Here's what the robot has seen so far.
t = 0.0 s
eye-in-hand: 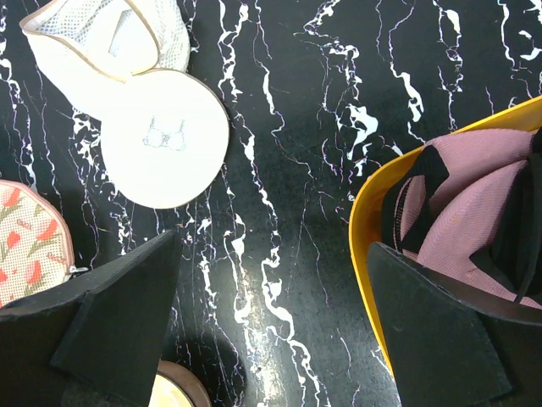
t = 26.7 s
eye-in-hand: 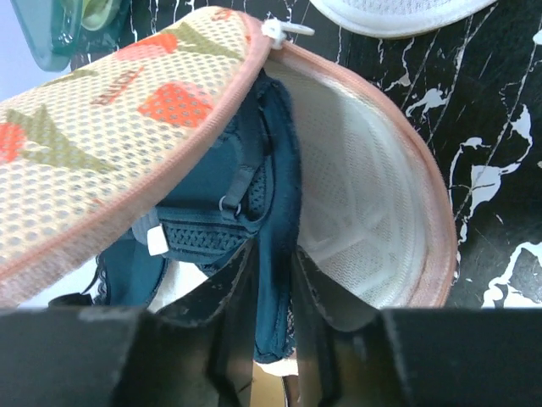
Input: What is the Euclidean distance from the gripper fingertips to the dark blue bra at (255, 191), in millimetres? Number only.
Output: 29
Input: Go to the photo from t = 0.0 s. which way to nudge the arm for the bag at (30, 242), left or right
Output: left
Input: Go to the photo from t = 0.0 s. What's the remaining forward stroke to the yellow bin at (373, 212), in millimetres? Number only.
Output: 71
